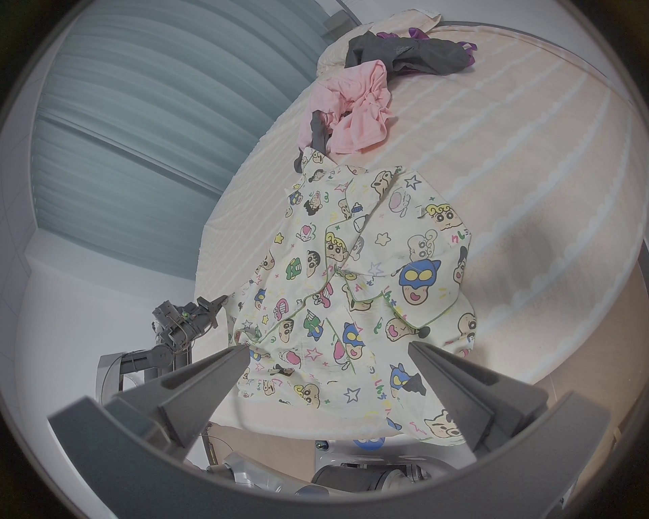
Prompt: Give the depth of the surface at (255, 122) relative to the camera. Round it.
Response: 1.10 metres

Prompt: Can you tell me which is farther away, the surface at (447, 143) or the surface at (402, 351)?
Response: the surface at (447, 143)

Prompt: From the camera, how far is the surface at (300, 326)? Round it.
Response: 0.31 metres

Prompt: What's the 3D distance the surface at (447, 143) to the surface at (255, 122)? Round it.
Response: 1.47 metres

Prompt: Order the surface at (250, 172) and the surface at (195, 143) by distance to the camera: which is closest?
Response: the surface at (250, 172)

Prompt: What's the camera depth reading for the surface at (271, 264)? Round it.
Response: 0.41 metres

